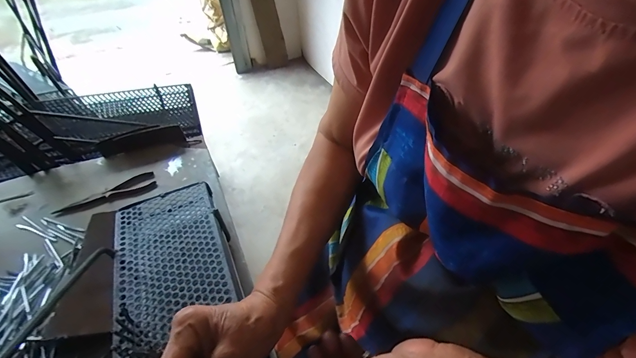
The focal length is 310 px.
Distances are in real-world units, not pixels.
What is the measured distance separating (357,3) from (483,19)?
4.39 inches

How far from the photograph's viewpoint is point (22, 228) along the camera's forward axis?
2.015 feet

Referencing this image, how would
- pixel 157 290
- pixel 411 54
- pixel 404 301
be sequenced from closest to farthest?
pixel 411 54 → pixel 404 301 → pixel 157 290

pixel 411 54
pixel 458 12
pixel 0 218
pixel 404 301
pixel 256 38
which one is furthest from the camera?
pixel 256 38

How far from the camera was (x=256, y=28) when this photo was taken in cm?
232.0

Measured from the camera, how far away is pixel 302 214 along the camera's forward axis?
34.1 cm

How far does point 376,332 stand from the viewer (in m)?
0.353

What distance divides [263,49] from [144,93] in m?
1.732

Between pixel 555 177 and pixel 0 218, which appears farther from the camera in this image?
pixel 0 218

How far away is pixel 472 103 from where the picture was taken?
183 millimetres

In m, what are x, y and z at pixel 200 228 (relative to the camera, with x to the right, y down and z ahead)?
(-0.181, 0.076, 0.487)

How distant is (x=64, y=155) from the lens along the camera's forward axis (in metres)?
0.787

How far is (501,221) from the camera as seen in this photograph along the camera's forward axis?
0.160 metres

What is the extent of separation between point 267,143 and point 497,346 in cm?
152.3

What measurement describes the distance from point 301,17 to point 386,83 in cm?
240.5

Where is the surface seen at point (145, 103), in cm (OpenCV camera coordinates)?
(-47.3, -20.6, 86.9)

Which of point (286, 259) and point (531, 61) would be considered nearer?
point (531, 61)

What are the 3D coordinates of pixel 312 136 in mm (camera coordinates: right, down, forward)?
(-31, -229, 1701)

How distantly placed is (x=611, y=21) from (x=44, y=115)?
863 mm

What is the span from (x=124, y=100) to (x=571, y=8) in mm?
962

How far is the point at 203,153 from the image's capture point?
75.2cm

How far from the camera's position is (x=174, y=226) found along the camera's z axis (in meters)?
0.497
